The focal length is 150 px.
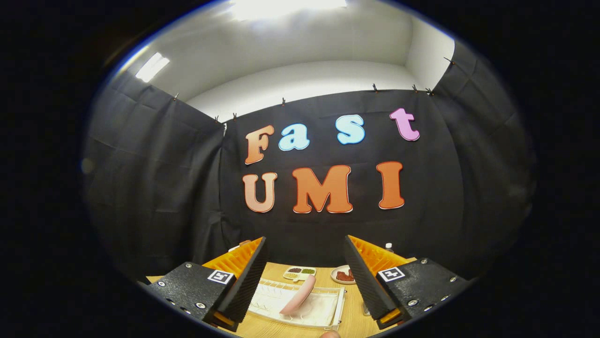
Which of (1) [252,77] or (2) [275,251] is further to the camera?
(1) [252,77]

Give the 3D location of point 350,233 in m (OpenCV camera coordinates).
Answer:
(0.252, 0.365, 0.763)

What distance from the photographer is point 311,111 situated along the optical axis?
1042 mm

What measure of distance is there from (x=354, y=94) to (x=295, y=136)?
23.36 inches

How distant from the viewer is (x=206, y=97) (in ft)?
6.26

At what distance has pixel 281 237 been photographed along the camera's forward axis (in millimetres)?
880

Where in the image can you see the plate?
[298,295]

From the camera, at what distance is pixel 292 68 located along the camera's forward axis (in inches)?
57.67

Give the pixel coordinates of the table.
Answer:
[281, 328]

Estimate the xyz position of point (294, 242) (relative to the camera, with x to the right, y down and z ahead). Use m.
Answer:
(-0.063, 0.471, 0.847)

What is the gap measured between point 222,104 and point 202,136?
91.7 centimetres

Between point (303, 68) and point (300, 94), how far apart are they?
0.62 metres

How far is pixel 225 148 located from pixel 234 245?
3.086 feet

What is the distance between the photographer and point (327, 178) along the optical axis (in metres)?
0.88

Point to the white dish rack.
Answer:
(323, 313)

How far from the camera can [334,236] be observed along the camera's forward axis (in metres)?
0.78

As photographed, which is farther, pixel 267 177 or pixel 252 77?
pixel 252 77

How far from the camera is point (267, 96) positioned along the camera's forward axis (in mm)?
1395

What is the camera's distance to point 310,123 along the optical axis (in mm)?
1015

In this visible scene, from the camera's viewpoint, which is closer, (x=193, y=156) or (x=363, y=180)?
(x=363, y=180)
